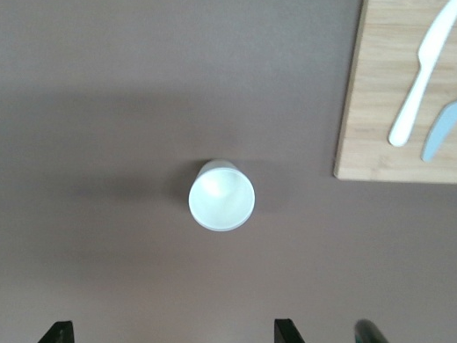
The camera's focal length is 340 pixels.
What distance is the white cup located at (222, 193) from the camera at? 44.8 cm
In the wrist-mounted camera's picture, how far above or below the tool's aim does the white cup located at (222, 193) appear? Up: 3.7 cm
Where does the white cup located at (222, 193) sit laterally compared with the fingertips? Right: 4.9 cm
